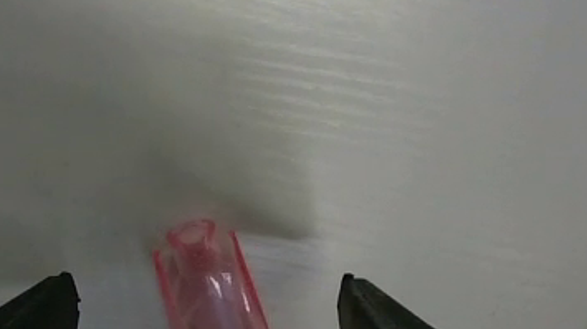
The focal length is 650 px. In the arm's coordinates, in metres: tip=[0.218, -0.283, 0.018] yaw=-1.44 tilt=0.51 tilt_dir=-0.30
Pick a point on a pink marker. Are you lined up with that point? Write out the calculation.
Pink marker: at (219, 324)
Spot straight below the gripper: (197, 272)
Error right in the picture ≈ 0.005 m
Error up in the picture ≈ -0.015 m
Picture right, in the arm's axes = (cos(yaw), sin(yaw)) = (cos(-1.44), sin(-1.44)) = (0.130, -0.991)
Picture up, in the arm's axes = (-sin(yaw), cos(yaw)) = (0.991, 0.130)
Move = error right · picture right + error up · picture up = 0.005 · (0.130, -0.991) + (-0.015) · (0.991, 0.130) = (-0.014, -0.007) m
Target = tip + move = (0.218, -0.283) + (-0.014, -0.007) = (0.204, -0.290) m
Distance to move = √((-0.014)² + (-0.007)²) = 0.016 m
Lined up (within 0.02 m)? 0.016 < 0.02, so yes
